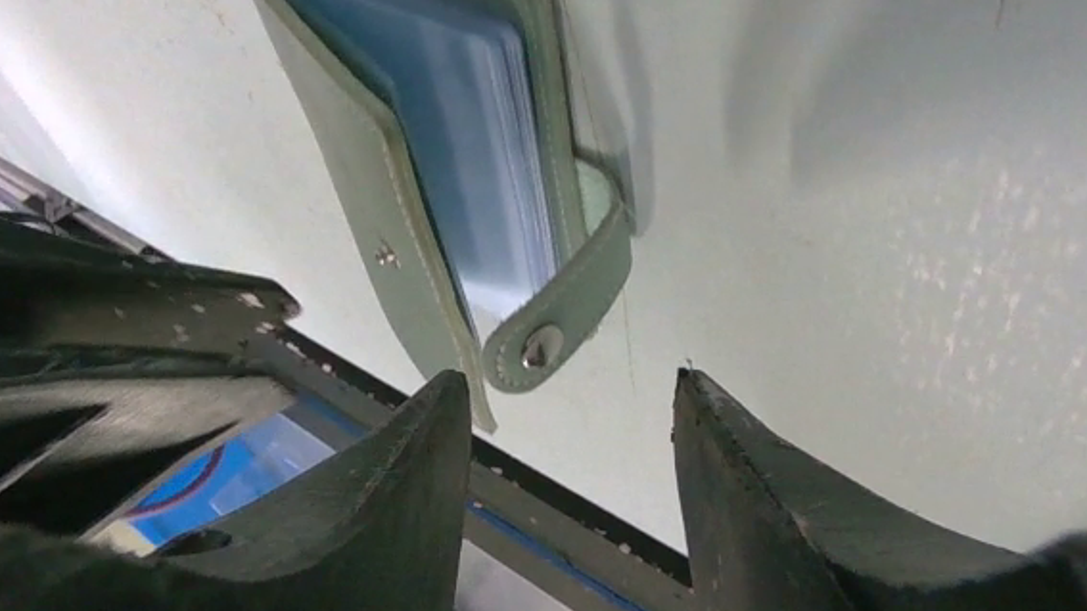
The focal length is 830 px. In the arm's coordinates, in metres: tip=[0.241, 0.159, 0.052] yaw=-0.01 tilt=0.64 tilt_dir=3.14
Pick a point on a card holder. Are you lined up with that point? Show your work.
Card holder: pixel (413, 23)
Going straight down, the gripper lands at: (693, 244)
Gap right in the image: about -0.056 m
Gap up in the image: about 0.039 m
Image right, in the arm's axes = (cos(yaw), sin(yaw)) = (cos(-0.01), sin(-0.01)) = (1.000, -0.010)
Image up, in the arm's axes = (-sin(yaw), cos(yaw)) = (0.010, 1.000)
Move = gap right * image right + gap up * image up = -0.056 * (1.000, -0.010) + 0.039 * (0.010, 1.000) = (-0.056, 0.040) m
New position = tip + move = (0.241, 0.159) + (-0.056, 0.040) = (0.185, 0.199) m
Length of the move = sqrt((-0.056)^2 + 0.040^2) = 0.069 m
Lined up (within 0.02 m)? 0.069 >= 0.02, so no
